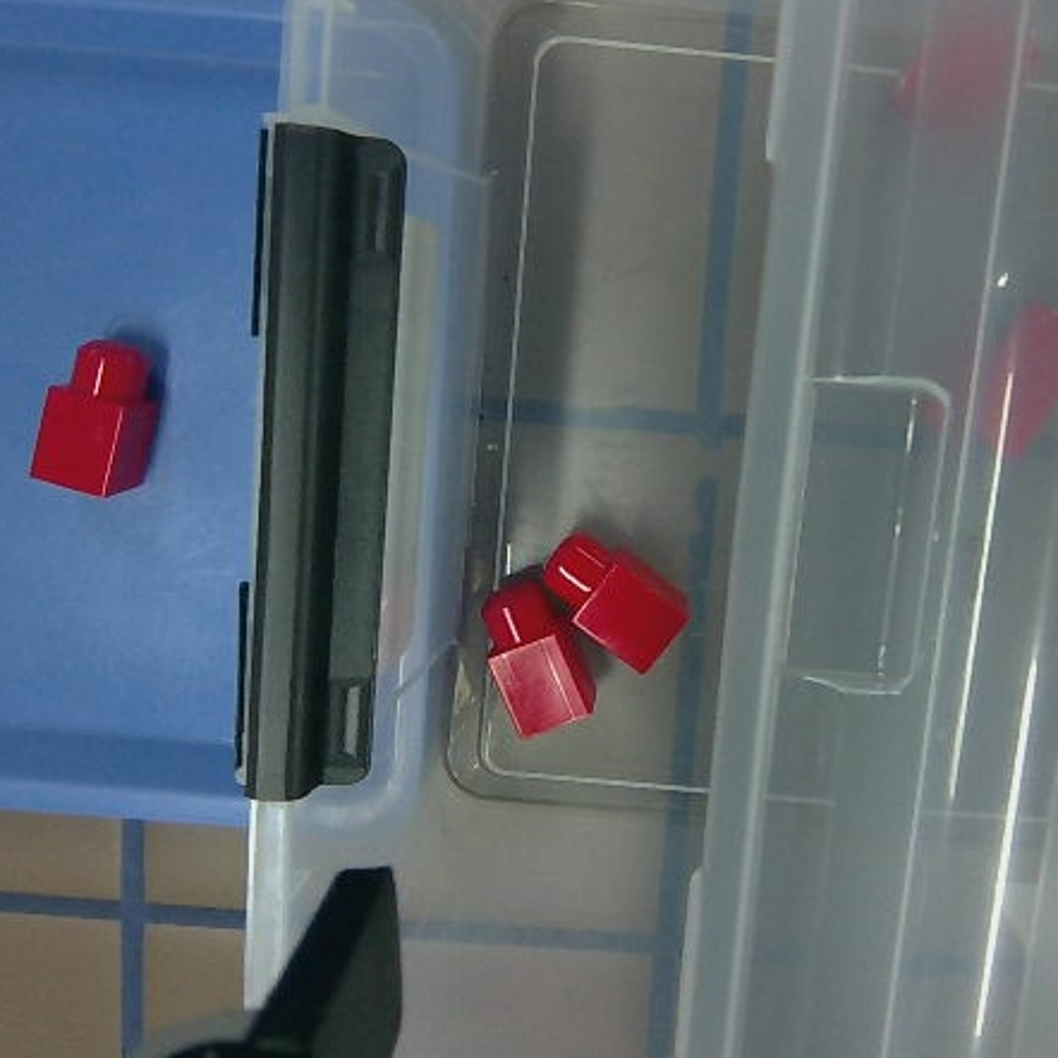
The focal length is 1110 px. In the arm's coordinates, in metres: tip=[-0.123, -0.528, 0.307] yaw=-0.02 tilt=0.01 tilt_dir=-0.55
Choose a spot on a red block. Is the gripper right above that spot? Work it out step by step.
Red block: at (628, 609)
Where the gripper would land: (669, 537)
Error right in the picture: about -0.018 m
Error up in the picture: about -0.022 m
Picture right, in the arm's axes = (cos(yaw), sin(yaw)) = (cos(-0.02), sin(-0.02)) = (1.000, -0.020)
Picture up, in the arm's axes = (-sin(yaw), cos(yaw)) = (0.020, 1.000)
Move = error right * picture right + error up * picture up = -0.018 * (1.000, -0.020) + (-0.022) * (0.020, 1.000) = (-0.018, -0.022) m
Goal = tip + move = (-0.123, -0.528) + (-0.018, -0.022) = (-0.141, -0.550) m
Distance to move = sqrt((-0.018)^2 + (-0.022)^2) = 0.028 m
Lined up (within 0.02 m)? 0.028 >= 0.02, so no
